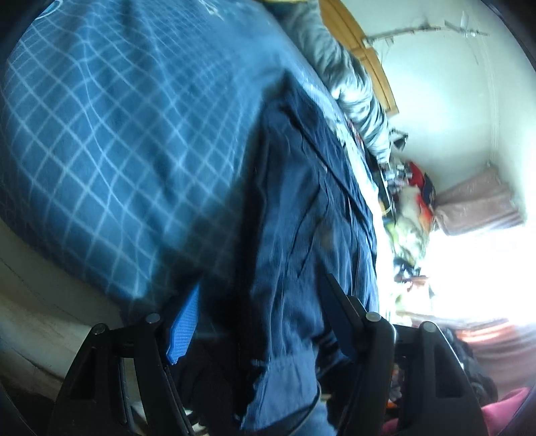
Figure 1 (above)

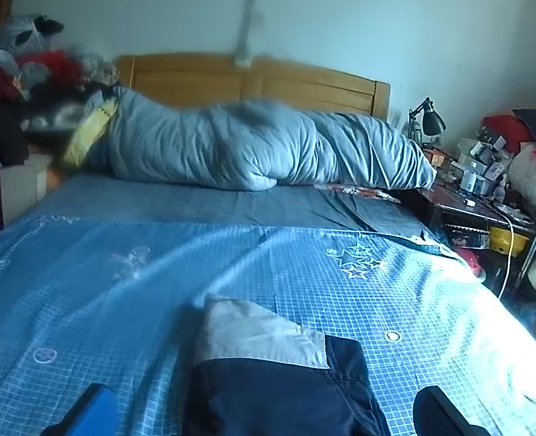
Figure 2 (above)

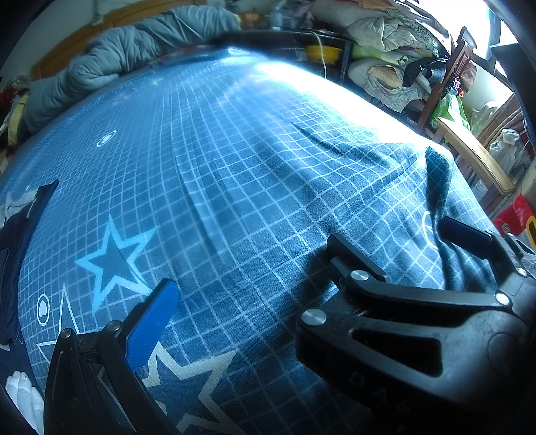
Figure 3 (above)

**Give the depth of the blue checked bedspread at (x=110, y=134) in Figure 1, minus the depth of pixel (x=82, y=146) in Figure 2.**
-135.9 centimeters

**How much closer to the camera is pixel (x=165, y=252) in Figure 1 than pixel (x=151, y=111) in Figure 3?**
21.7 centimeters

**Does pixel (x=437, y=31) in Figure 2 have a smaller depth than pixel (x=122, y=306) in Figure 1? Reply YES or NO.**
NO

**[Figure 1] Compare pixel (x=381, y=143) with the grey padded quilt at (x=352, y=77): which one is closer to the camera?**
the grey padded quilt at (x=352, y=77)

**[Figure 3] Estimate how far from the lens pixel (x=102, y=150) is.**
25.4 centimeters

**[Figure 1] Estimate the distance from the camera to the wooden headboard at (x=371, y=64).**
132.0 centimeters

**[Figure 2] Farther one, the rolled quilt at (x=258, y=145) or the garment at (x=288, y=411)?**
the rolled quilt

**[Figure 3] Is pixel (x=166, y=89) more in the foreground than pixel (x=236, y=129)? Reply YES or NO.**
NO

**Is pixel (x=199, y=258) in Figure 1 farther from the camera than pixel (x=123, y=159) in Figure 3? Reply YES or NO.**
NO

